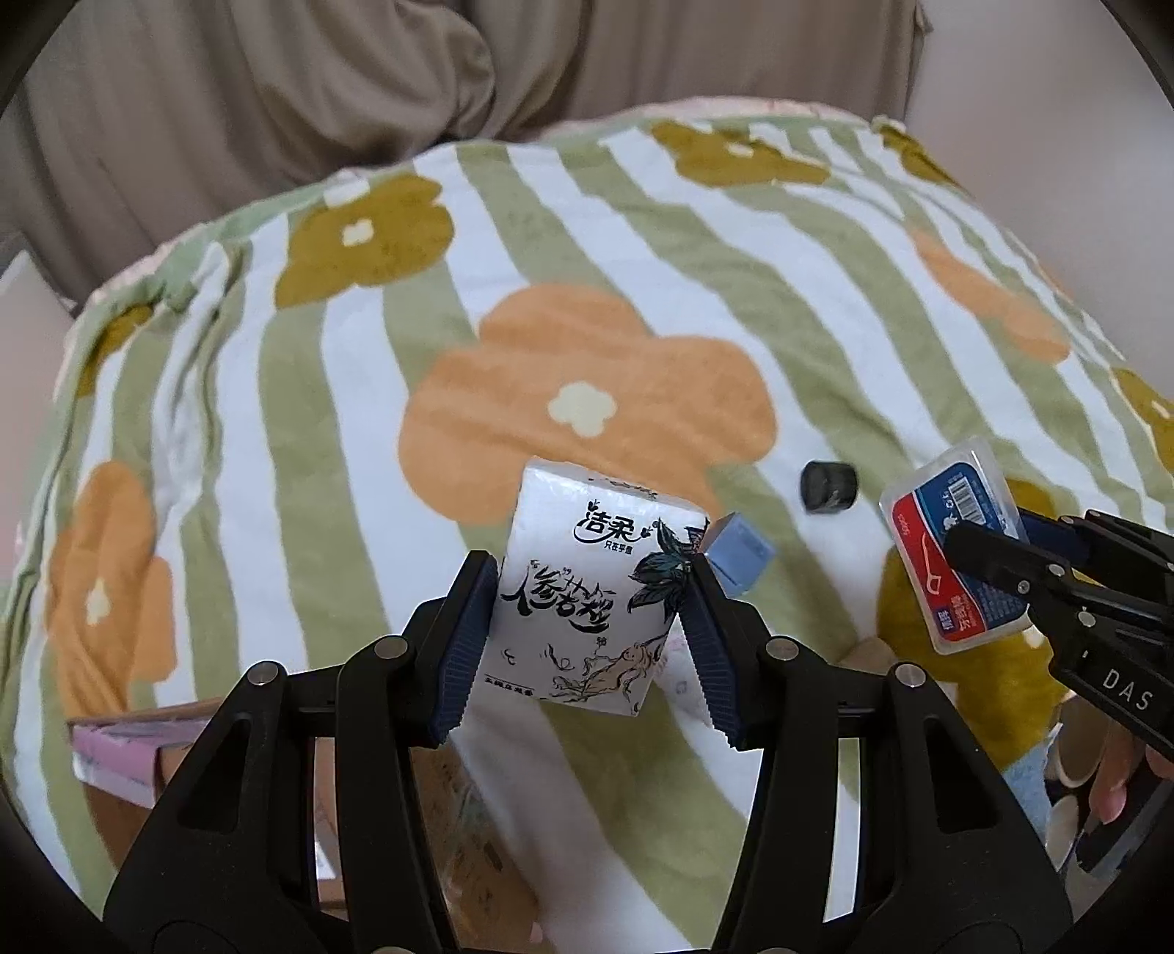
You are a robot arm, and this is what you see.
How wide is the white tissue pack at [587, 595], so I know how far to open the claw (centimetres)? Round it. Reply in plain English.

A grasp on the white tissue pack at [587, 595] requires a jaw opening of about 4 centimetres.

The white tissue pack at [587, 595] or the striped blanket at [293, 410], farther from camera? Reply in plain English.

Given the white tissue pack at [587, 595] and the striped blanket at [293, 410], the farther one from the lens is the striped blanket.

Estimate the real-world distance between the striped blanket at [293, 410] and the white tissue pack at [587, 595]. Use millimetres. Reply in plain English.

The real-world distance between the striped blanket at [293, 410] and the white tissue pack at [587, 595] is approximately 358 millimetres.

